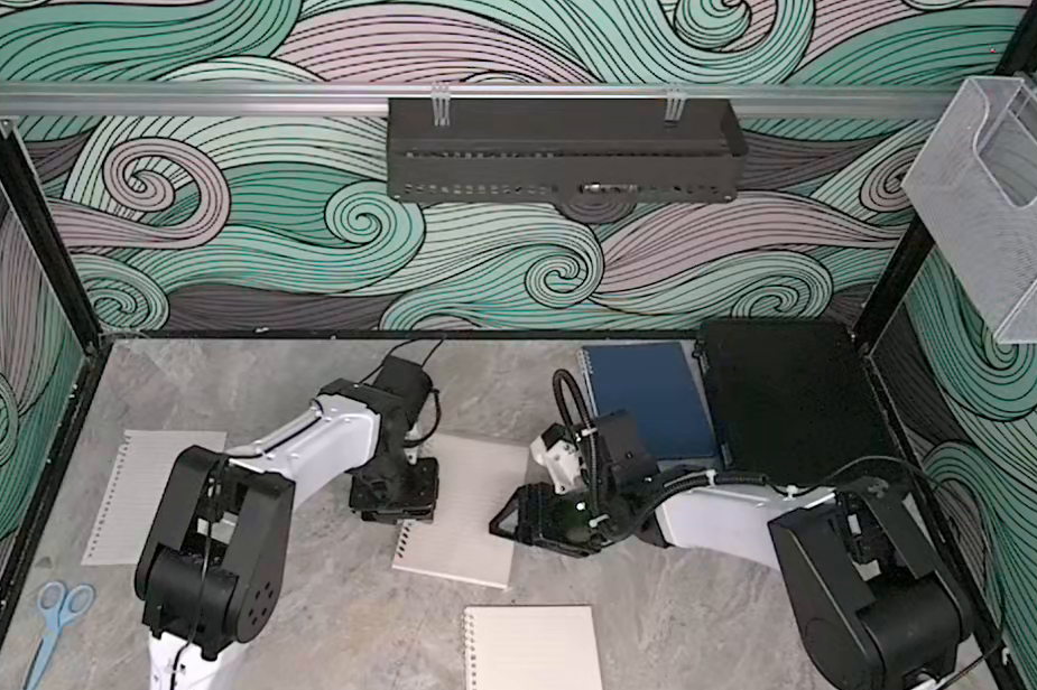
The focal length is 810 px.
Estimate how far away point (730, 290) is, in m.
1.229
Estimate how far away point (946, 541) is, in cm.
106.6
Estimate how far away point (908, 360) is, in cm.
117.6
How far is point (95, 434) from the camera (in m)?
1.119
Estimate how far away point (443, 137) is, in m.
0.951
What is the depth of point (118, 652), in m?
0.916
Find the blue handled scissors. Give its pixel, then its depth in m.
(61, 604), 0.944 m
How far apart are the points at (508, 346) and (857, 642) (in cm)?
76.8
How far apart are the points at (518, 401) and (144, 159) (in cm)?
59.5
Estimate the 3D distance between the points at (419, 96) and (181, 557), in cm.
60.7
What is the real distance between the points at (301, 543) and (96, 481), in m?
0.293
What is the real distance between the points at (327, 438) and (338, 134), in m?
0.495
